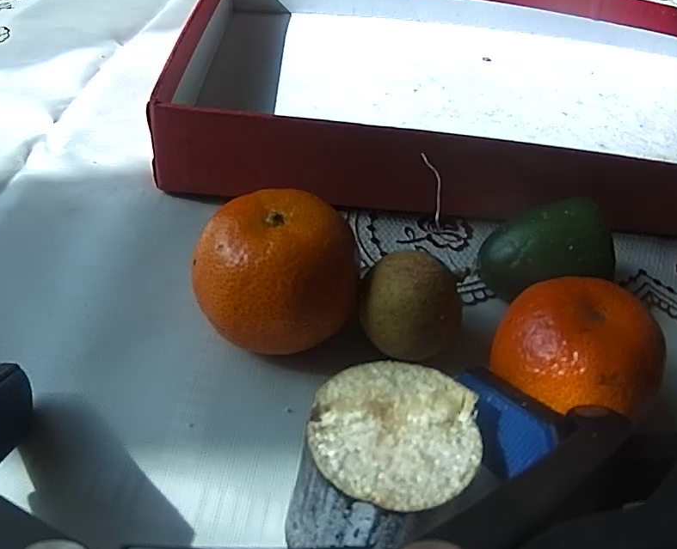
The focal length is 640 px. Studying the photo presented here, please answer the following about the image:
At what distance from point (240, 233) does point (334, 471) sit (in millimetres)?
64

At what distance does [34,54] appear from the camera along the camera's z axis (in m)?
0.291

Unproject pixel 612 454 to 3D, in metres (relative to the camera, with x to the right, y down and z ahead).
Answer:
(0.041, 0.027, 0.086)

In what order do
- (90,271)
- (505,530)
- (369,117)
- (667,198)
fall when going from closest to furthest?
(505,530), (90,271), (667,198), (369,117)

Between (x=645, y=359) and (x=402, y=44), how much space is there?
0.760 feet

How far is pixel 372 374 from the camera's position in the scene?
0.142m

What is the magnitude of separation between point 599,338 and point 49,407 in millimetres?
134

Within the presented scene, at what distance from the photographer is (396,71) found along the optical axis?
298 millimetres

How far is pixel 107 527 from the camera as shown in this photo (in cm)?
12.7

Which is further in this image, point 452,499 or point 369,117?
point 369,117

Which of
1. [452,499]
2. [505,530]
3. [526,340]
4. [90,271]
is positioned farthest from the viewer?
[90,271]

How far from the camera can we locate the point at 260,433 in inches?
5.94

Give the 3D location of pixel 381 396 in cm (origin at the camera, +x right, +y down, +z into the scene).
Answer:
(1.0, 2.6, 13.7)

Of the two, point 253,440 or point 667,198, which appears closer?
point 253,440

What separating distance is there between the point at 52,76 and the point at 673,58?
368mm

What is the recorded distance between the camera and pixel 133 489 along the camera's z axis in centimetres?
13.5

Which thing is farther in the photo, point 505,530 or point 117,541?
point 117,541

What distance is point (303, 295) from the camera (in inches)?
6.02

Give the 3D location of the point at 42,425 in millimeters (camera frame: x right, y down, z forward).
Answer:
(-71, 39, 143)

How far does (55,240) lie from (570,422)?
0.164 metres

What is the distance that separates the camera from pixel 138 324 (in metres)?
0.172

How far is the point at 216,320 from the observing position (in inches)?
6.15

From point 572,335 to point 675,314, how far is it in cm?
7.9
